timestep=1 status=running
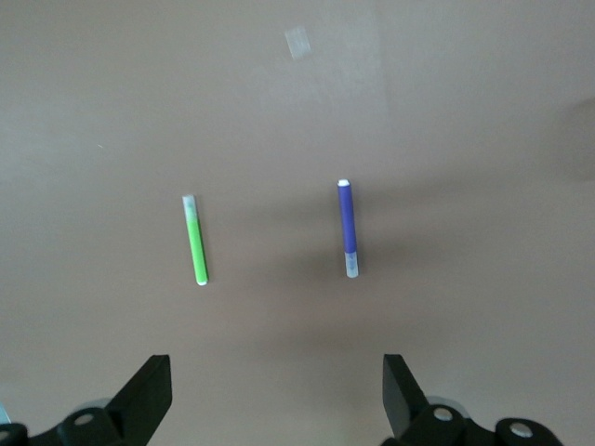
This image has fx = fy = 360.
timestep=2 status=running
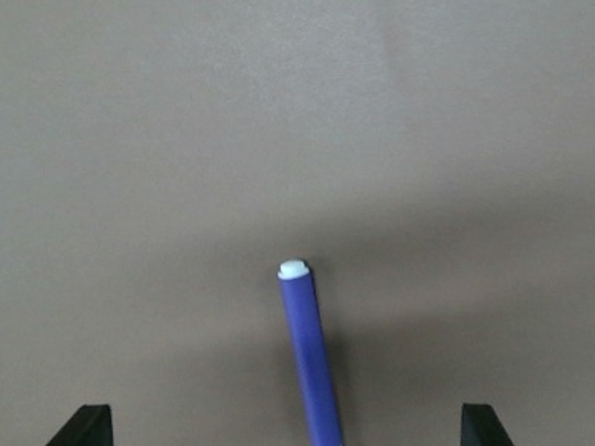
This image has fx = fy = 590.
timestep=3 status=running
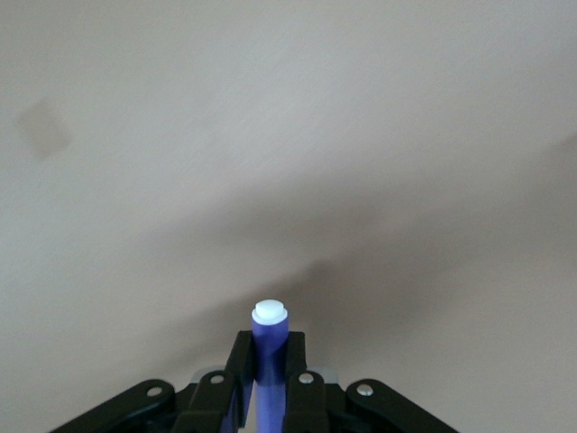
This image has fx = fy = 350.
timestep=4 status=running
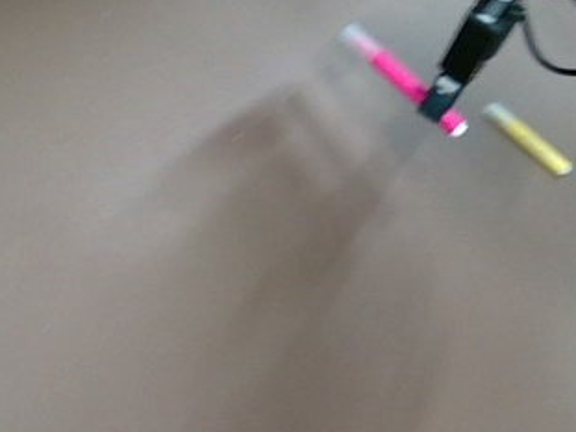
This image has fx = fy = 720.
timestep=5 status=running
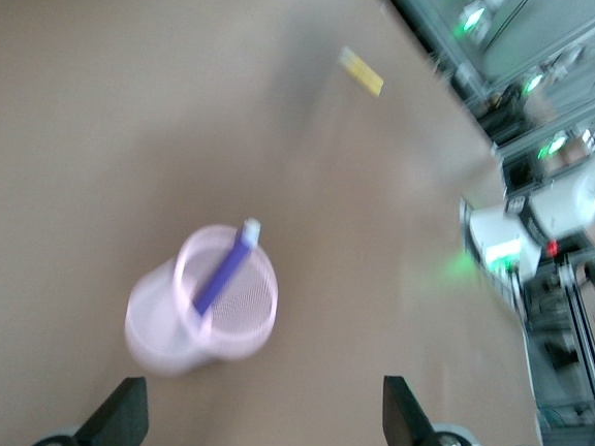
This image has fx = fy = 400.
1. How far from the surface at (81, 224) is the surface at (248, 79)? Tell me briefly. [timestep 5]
Best guess: 36.9 centimeters.
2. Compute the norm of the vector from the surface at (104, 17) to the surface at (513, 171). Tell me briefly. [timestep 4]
Just about 51.0 centimeters.
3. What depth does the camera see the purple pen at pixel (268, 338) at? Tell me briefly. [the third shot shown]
The depth is 14.8 centimeters.
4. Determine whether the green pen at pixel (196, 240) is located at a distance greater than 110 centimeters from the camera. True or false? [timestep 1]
false
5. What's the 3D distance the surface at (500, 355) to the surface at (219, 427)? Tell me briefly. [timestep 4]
~31.9 centimeters
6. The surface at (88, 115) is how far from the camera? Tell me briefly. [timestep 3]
About 21.4 centimeters from the camera.
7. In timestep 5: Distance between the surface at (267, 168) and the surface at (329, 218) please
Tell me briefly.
approx 12.4 centimeters
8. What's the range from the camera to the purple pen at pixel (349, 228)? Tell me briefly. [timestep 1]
47.1 centimeters or so.
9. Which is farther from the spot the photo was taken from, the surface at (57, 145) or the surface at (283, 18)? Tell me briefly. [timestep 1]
Probably the surface at (57, 145).
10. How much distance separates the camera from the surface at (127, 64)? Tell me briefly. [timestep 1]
Approximately 46.1 centimeters.
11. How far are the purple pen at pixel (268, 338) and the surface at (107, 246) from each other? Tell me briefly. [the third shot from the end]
About 13.9 centimeters.
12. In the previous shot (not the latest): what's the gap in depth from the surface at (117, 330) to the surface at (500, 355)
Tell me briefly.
22.8 centimeters, approximately.
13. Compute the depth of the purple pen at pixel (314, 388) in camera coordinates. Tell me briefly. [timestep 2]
Somewhere near 29.2 centimeters.
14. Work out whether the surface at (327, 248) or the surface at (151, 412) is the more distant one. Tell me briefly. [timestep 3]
The surface at (327, 248), I'd say.
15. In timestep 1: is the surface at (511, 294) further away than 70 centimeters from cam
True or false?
false
